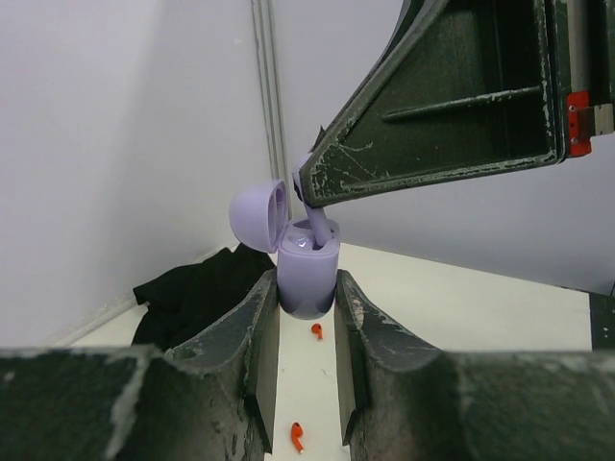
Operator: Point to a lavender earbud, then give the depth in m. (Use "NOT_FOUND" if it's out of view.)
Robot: <315, 224>, 0.125 m
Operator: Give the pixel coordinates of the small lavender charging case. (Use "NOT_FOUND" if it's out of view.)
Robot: <307, 274>
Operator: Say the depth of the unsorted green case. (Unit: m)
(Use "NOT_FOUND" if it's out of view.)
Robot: NOT_FOUND
